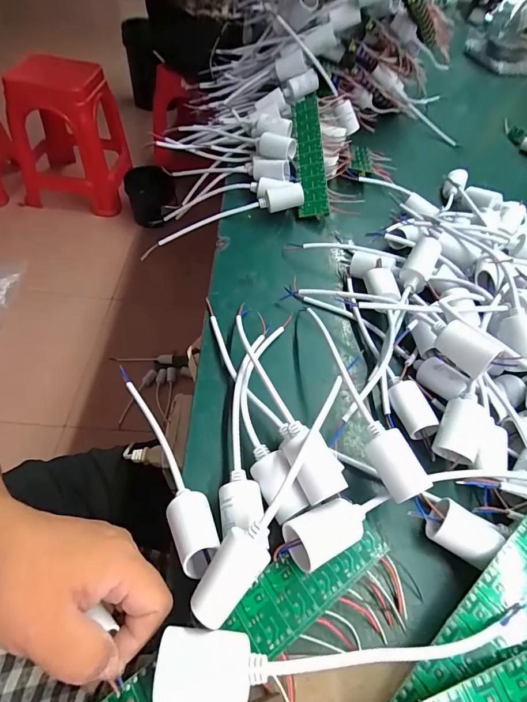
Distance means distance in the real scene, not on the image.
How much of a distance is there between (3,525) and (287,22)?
0.694 metres

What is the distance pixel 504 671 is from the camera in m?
0.203

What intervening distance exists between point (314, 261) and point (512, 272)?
197 millimetres

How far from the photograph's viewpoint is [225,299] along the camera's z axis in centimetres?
39.3

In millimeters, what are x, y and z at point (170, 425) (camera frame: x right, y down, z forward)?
(-95, 76, 390)

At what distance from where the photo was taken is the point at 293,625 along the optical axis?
0.223 meters

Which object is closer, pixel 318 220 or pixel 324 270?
pixel 324 270

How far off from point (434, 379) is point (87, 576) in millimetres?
287

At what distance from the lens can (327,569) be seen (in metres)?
0.244

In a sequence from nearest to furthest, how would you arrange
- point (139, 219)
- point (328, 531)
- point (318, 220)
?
point (328, 531) < point (318, 220) < point (139, 219)

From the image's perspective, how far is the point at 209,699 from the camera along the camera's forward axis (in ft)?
0.594

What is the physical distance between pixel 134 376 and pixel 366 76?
1.006 m

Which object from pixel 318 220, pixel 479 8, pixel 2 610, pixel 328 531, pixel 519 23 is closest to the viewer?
pixel 2 610

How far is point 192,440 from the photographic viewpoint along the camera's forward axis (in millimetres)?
297

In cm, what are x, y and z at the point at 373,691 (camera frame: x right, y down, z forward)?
(6.3, 19.4, 21.8)

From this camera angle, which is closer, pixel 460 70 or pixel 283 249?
pixel 283 249

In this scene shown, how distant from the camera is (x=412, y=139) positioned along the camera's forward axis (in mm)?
663

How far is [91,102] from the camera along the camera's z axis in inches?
66.42

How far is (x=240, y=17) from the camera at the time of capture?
1.261m

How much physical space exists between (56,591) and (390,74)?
29.57 inches

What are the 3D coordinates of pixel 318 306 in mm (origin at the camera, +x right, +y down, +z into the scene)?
(57, -45, 394)

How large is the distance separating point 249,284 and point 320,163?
21.9 cm

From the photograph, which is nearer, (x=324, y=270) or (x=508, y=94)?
(x=324, y=270)
